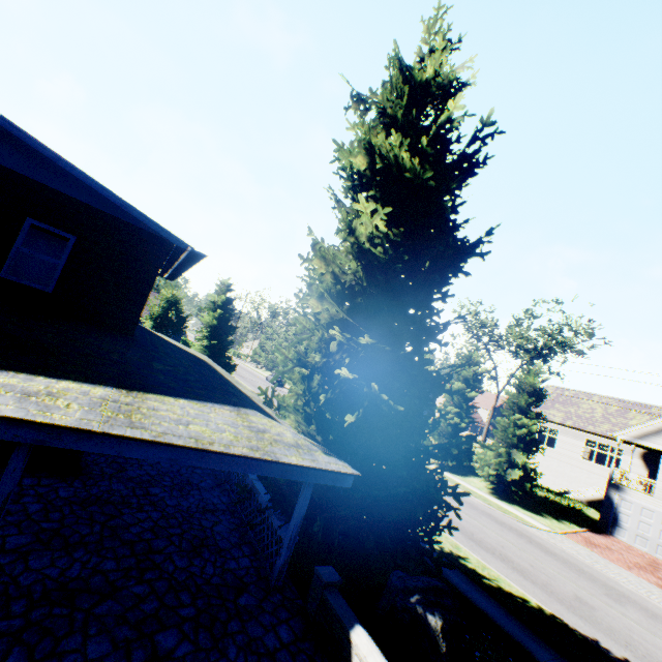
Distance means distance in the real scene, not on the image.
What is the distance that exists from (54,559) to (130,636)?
89.3 inches

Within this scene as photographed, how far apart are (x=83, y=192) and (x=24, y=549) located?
26.8 ft

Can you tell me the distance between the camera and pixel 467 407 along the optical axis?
99.5ft

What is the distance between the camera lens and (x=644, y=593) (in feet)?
49.8

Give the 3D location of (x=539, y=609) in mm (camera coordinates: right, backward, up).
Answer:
(6440, -10227, -8613)

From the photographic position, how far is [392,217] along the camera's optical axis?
9227 millimetres

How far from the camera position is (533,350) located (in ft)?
154

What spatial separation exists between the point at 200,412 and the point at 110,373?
77.8 inches

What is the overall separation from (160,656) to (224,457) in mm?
2906

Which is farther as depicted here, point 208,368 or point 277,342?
point 277,342

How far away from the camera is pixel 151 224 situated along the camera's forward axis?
29.9 feet

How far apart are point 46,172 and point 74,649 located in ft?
32.5

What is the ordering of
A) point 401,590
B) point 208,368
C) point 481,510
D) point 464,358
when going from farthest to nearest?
point 464,358 > point 481,510 > point 208,368 > point 401,590

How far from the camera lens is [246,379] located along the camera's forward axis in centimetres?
4759

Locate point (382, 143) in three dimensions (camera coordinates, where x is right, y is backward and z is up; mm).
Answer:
(1216, -7859, 4458)

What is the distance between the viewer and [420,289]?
30.5ft

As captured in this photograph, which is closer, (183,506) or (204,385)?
(204,385)

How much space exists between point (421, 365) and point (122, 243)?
8734 millimetres

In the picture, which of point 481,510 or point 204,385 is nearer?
point 204,385

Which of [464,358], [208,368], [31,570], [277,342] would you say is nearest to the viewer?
[31,570]

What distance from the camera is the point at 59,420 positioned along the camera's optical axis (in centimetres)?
477

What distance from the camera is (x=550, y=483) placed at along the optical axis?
31359mm

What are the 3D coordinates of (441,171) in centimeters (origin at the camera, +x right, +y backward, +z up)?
(280, -841, 406)
